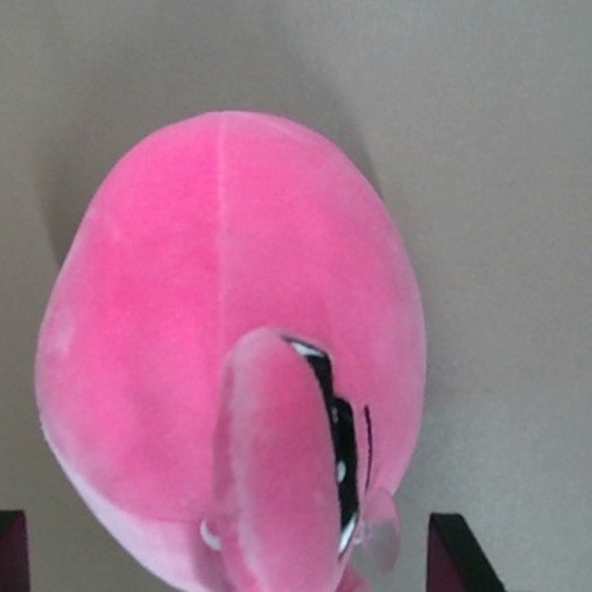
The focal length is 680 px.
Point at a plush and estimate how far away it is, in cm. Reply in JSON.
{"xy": [198, 247], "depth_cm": 19.5}
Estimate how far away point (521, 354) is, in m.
0.313
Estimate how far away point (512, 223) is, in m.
0.296
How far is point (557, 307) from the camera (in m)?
0.304
